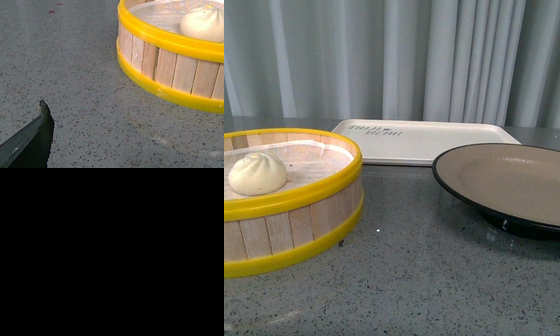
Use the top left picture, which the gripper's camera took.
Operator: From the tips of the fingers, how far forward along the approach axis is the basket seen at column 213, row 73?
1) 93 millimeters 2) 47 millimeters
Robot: 1
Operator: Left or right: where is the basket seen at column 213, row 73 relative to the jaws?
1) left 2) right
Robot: 2
